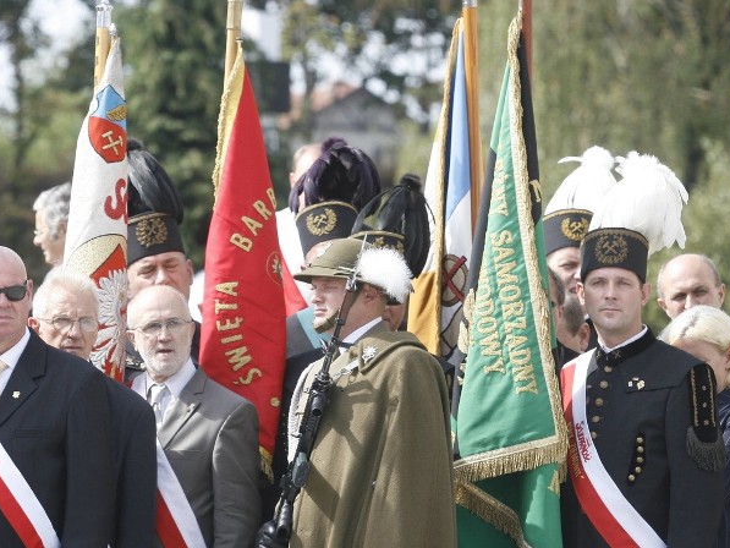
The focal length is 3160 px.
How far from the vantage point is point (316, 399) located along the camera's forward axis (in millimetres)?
10380

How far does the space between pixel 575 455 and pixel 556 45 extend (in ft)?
103

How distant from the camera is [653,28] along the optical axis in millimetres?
44914

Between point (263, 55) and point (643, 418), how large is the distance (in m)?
37.5

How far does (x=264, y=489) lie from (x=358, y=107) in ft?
195

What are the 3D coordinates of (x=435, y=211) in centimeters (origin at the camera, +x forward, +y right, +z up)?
(1359, 31, 27)

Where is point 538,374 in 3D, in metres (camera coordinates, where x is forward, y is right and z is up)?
(11.27, 0.62, -0.36)

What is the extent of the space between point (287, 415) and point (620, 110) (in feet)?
99.7

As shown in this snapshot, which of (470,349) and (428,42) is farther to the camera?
(428,42)

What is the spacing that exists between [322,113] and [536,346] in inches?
2382

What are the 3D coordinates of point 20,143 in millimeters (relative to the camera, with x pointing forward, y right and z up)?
(63331, -6930, 2618)

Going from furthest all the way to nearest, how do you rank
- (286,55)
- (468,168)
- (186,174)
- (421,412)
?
(286,55) > (186,174) > (468,168) > (421,412)

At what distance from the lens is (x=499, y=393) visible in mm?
11337

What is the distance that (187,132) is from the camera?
4044 cm

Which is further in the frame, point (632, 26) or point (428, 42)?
point (428, 42)

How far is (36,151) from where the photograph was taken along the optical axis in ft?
220

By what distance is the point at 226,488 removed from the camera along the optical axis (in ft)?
35.5

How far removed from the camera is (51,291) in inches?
449

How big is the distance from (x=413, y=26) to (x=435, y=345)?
179ft

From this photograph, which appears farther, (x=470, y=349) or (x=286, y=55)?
(x=286, y=55)

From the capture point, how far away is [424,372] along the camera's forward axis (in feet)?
34.0

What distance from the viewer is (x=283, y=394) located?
39.5ft

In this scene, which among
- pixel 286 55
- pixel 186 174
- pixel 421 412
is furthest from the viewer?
pixel 286 55
